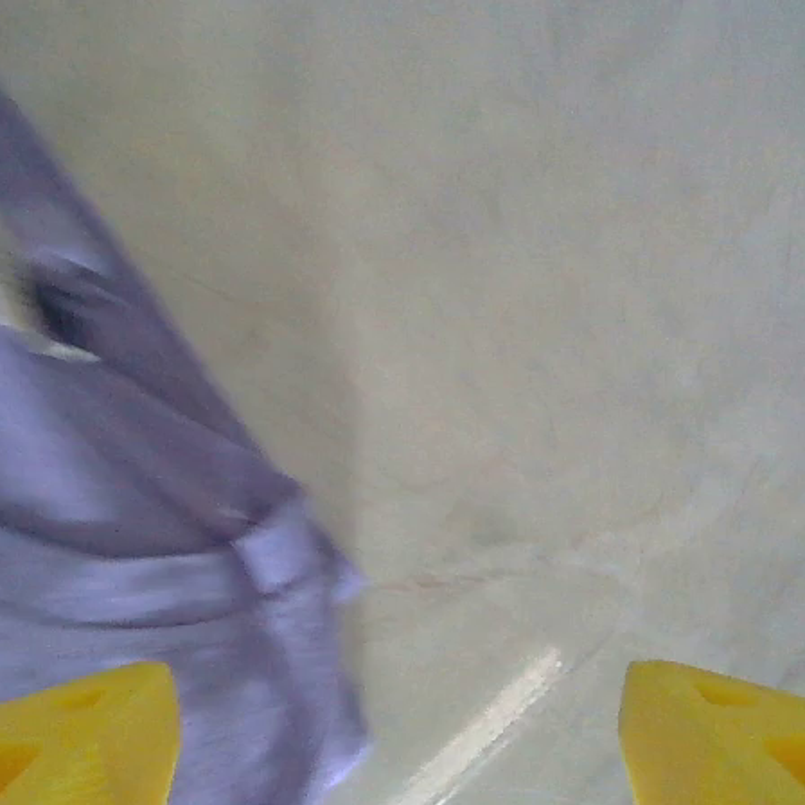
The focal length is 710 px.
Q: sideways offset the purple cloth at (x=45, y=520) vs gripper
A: 3.4 in to the left
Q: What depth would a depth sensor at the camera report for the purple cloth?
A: approximately 6.8 in
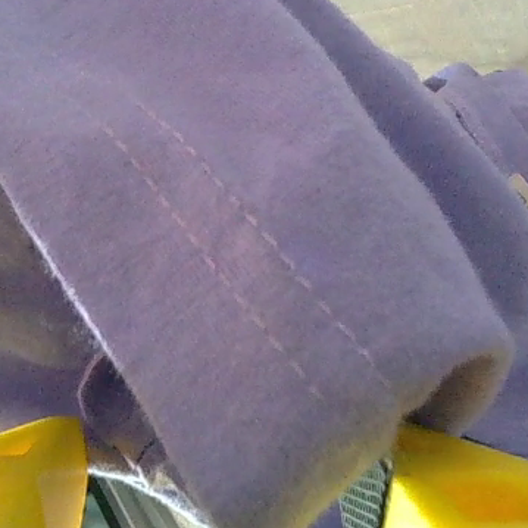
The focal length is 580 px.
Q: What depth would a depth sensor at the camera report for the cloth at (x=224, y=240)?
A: approximately 2.7 in
